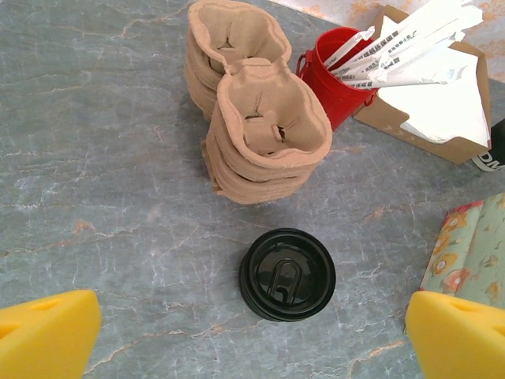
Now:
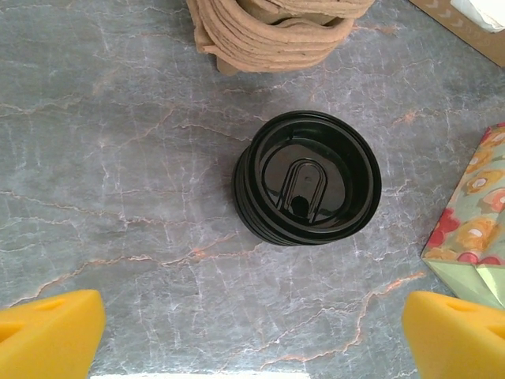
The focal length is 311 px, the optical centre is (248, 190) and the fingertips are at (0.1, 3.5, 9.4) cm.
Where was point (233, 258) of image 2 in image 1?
[242, 331]
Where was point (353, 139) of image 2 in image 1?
[316, 245]
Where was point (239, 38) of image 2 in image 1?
[237, 190]
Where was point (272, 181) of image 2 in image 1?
[263, 276]
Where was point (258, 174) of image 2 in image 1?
[252, 273]
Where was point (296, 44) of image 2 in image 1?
[273, 190]
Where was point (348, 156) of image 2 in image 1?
[315, 256]
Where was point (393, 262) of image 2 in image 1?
[372, 333]
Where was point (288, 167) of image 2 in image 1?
[274, 266]
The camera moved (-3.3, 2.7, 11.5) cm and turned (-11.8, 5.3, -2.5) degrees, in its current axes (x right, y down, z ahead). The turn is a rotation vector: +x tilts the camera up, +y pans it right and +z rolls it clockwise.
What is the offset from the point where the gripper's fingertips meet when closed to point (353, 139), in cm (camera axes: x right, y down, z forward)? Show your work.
In image 1: (316, 245)
Lens distortion: small
With the camera's turn undone = (316, 245) rotated by (11.8, -5.3, 2.5) degrees = (284, 182)
Parallax in x = 284 − 353 = -69 px
Pixels from centre = 284 − 248 = 36 px
Depth = (focal length × move right − pixels from centre × move ahead) ÷ parallax = (311 × (-3.3) − 36 × 11.5) ÷ (-69) = (-1026.3 − 414) ÷ (-69) = -1440.3 ÷ (-69) = 20.9 cm
Right of the camera = (x − centre x) × depth ÷ focal length = (353 − 248) × 20.9 ÷ 311 = 7.1 cm
Down from the camera = (y − centre y) × depth ÷ focal length = (139 − 190) × 20.9 ÷ 311 = -3.4 cm
From the fingertips = (right, down, depth) − fingertips = (7.1, -3.4, 20.9) − (0.1, 3.5, 9.4) = (7.0, -6.9, 11.5) cm
Would the fingertips close on that exact spot? no
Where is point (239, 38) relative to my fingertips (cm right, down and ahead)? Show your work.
In image 1: (237, 190)
Lens distortion: small
With the camera's turn undone = (237, 190) rotated by (11.8, -5.3, 2.5) degrees = (209, 124)
Parallax in y = 124 − 38 = 86 px
Pixels from centre = 124 − 190 = -66 px
Depth = (focal length × move down − pixels from centre × move ahead) ÷ parallax = (311 × 2.7 − (-66) × 11.5) ÷ 86 = (839.7 − (-759)) ÷ 86 = 1598.7 ÷ 86 = 18.6 cm
Right of the camera = (x − centre x) × depth ÷ focal length = (239 − 248) × 18.6 ÷ 311 = -0.5 cm
Down from the camera = (y − centre y) × depth ÷ focal length = (38 − 190) × 18.6 ÷ 311 = -9.1 cm
From the fingertips = (right, down, depth) − fingertips = (-0.5, -9.1, 18.6) − (0.1, 3.5, 9.4) = (-0.6, -12.6, 9.2) cm
Would the fingertips close on that exact spot? no
